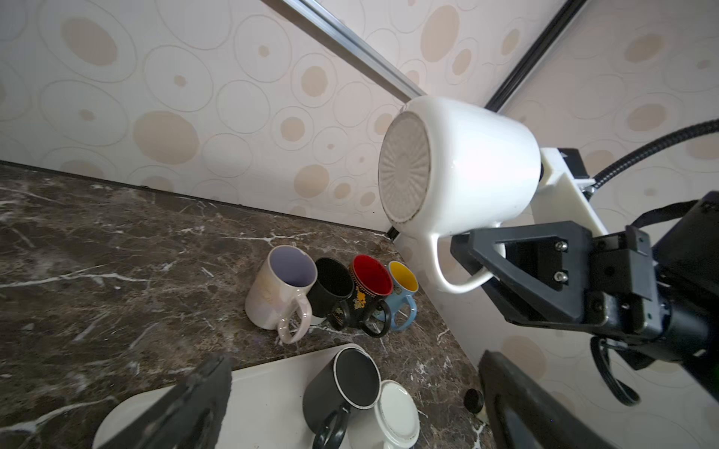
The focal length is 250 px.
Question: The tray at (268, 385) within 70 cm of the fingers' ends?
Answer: yes

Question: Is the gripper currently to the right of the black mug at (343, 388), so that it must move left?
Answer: yes

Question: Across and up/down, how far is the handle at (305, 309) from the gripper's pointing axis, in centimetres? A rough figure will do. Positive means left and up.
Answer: 7, -19

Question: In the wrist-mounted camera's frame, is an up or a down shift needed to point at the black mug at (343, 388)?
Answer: down

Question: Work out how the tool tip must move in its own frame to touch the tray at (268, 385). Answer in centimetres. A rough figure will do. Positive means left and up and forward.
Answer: 13, -28, 17

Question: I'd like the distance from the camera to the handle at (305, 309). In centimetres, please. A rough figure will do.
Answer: 39

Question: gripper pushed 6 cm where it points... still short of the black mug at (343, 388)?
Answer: yes

